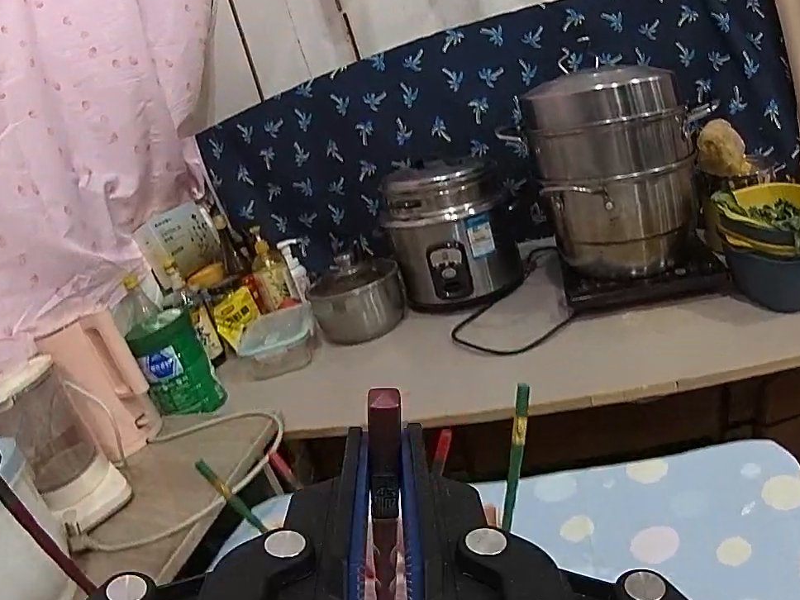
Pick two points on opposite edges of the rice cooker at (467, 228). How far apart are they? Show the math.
Actual size ≈ 22.0 cm
Opposite edges: (392, 243), (509, 221)
Size in pixels = √((509 - 392)² + (243 - 221)²) = 119 px
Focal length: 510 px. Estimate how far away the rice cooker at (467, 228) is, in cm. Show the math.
Distance = focal length · actual size / size in pixels = 510 · 22.0 / 119 = 94.3 cm
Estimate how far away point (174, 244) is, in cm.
114.2
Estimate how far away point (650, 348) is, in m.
0.65
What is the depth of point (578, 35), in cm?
90.0
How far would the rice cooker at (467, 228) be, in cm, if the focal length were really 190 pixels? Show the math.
Distance = focal length · actual size / size in pixels = 190 · 22.0 / 119 = 35.1 cm
